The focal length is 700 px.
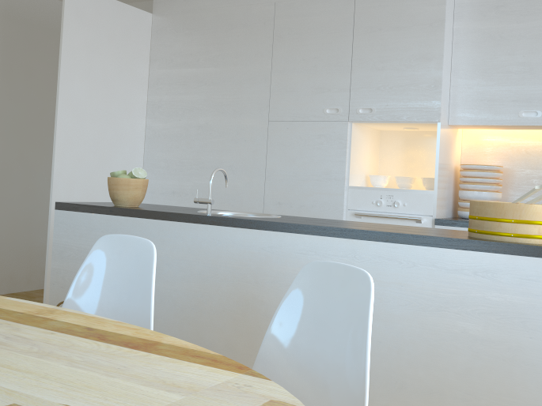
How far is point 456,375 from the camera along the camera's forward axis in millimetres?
2564

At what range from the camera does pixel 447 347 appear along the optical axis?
102 inches

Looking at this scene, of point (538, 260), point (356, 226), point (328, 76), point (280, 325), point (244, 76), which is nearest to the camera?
point (280, 325)

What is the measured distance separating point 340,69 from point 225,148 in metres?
1.03

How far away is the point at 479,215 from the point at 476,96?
2.04 meters

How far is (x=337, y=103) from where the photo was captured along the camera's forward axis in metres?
4.71

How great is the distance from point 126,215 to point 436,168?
208 cm

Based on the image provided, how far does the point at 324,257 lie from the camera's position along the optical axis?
2.80 metres

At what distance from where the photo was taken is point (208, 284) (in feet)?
10.0

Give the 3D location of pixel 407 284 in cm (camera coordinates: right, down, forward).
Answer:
(50, 30, 265)

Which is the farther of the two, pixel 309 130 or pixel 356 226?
pixel 309 130

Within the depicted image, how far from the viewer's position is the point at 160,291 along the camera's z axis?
3174 mm

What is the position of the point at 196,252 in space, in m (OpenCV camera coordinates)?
(-0.33, 0.22, 3.08)

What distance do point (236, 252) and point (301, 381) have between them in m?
1.11

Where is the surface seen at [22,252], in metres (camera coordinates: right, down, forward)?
(-2.23, 0.45, 6.19)

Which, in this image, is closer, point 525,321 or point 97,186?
point 525,321

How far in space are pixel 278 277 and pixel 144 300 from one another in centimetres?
76

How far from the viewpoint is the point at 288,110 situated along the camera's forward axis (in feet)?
16.0

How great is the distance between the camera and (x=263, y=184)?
497cm

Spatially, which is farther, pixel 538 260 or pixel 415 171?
pixel 415 171

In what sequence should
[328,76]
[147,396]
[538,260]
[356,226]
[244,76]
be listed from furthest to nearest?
[244,76]
[328,76]
[356,226]
[538,260]
[147,396]

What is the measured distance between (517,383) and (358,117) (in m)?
2.49

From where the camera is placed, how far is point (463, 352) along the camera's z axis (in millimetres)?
2552
